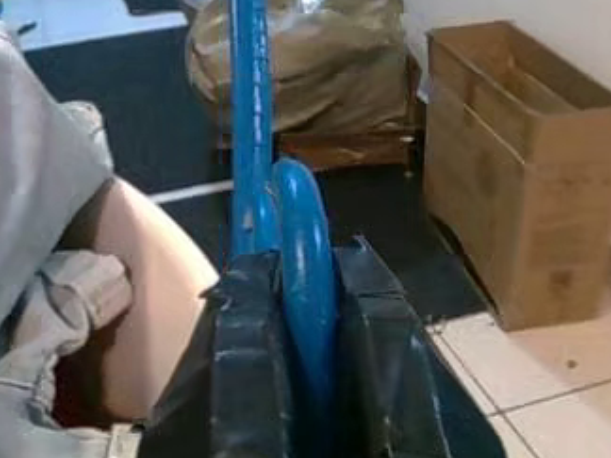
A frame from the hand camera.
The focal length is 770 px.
The camera is separated from the point at [594, 189] by 116.9 cm.
Relative to the camera, the point at [332, 408] sits at a depth of 8.4 cm.
As the crow flies, the point at [594, 189] to the point at [257, 279] is 116.1 cm.
Of the point at [430, 117] and the point at [257, 279], the shallower in depth is the point at [257, 279].
